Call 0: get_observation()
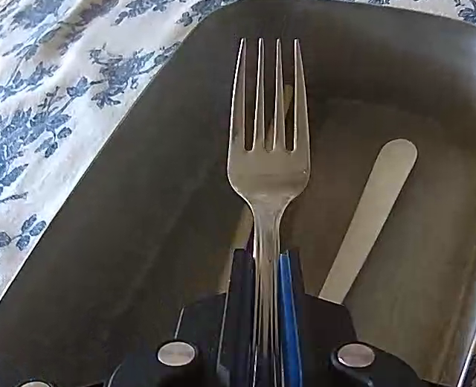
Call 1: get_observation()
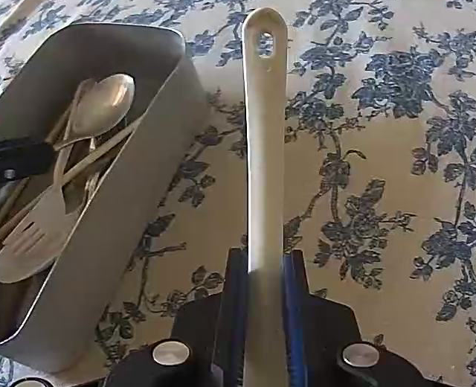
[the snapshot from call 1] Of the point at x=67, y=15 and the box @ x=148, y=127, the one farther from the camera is the point at x=67, y=15.
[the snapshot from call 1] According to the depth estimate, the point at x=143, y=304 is 23.6 cm from the camera.
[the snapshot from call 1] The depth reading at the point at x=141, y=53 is 29.5 cm.
